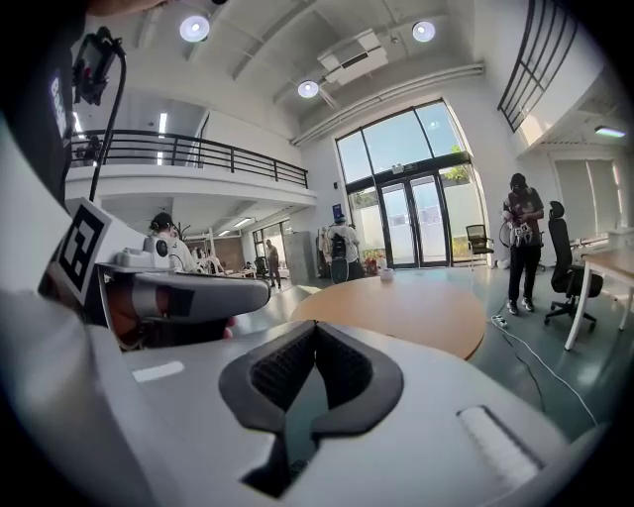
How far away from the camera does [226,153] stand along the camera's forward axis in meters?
2.622

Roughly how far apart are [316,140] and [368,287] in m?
5.002

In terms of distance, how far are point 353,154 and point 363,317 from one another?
4.626 meters

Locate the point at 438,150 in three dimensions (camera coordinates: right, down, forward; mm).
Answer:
(2936, -2410, 2654)

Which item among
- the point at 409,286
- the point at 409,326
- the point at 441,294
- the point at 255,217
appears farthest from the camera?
the point at 255,217

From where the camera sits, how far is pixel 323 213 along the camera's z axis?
14.780ft

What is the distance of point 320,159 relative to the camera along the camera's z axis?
4.268 metres

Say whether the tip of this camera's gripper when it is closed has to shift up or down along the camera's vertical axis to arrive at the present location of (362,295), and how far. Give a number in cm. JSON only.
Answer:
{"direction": "down", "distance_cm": 24.1}

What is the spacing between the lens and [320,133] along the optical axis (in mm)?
3917

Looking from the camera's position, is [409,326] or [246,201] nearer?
[409,326]

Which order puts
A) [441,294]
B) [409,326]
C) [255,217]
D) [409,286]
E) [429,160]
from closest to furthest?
[409,326] → [441,294] → [409,286] → [429,160] → [255,217]

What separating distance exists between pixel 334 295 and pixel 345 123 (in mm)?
4870

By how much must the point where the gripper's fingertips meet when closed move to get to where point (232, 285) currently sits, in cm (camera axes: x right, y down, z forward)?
(-6.2, -2.3, 0.2)

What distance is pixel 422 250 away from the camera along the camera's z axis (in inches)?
132.45

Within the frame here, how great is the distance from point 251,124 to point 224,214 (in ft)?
8.887

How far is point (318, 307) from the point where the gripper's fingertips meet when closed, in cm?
77.1

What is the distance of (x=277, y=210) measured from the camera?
199.27 inches

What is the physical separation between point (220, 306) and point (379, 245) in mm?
4300

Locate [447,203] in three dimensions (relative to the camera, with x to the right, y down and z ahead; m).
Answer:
(3.057, -1.070, 2.805)

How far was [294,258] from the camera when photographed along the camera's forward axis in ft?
16.107

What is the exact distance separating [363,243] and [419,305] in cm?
376.9

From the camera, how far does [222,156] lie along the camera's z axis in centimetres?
266.3

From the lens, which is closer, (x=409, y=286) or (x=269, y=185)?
(x=409, y=286)

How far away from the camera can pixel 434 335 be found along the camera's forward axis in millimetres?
395

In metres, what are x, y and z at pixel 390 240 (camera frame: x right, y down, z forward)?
(1.993, -0.235, 3.846)

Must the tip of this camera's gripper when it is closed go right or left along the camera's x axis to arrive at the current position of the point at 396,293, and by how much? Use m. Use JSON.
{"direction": "right", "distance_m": 0.478}

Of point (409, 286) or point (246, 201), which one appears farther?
point (246, 201)
